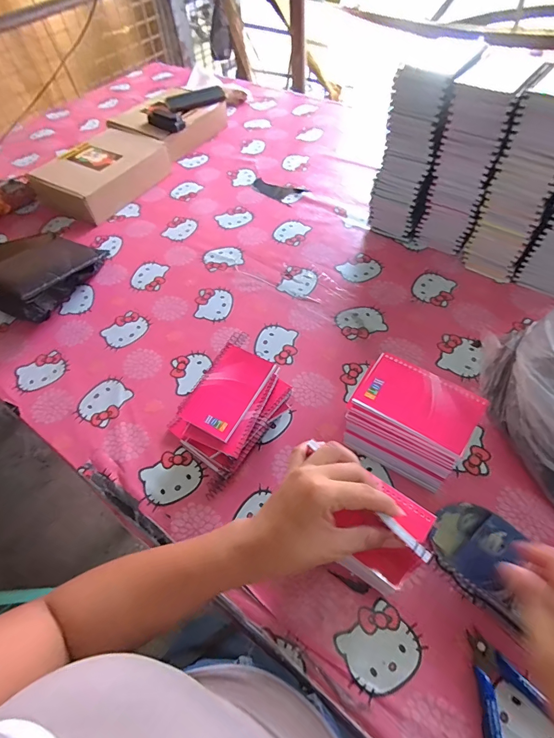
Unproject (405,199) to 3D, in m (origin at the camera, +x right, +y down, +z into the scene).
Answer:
(0.240, -0.316, 0.712)

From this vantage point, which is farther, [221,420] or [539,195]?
[539,195]

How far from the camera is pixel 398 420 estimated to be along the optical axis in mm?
444

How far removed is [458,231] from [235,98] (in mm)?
911

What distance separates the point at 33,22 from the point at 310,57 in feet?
3.123

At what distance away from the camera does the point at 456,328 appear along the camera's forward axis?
25.46 inches

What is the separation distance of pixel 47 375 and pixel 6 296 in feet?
0.636

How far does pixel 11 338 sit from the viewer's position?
707mm

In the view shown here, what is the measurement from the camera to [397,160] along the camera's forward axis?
0.677 meters

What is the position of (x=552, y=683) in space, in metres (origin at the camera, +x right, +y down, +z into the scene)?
(0.170, 0.194, 0.236)

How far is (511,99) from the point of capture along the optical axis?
518 mm

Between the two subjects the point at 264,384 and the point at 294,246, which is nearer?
the point at 264,384

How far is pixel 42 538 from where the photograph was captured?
4.521 ft

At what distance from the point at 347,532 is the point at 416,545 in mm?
53

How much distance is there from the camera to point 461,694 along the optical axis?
0.380 m

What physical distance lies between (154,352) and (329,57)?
5.302 ft

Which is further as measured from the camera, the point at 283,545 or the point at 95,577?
the point at 95,577

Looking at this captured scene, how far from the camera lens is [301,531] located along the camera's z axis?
0.950ft

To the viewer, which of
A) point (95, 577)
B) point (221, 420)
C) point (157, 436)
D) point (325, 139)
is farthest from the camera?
point (325, 139)

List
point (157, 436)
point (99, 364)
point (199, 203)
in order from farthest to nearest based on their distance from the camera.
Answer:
point (199, 203)
point (99, 364)
point (157, 436)

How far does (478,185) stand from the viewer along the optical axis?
63.3 centimetres

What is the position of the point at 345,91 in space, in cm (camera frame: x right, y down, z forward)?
(30.7, -123.5, 170.1)

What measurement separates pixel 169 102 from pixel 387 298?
2.762ft
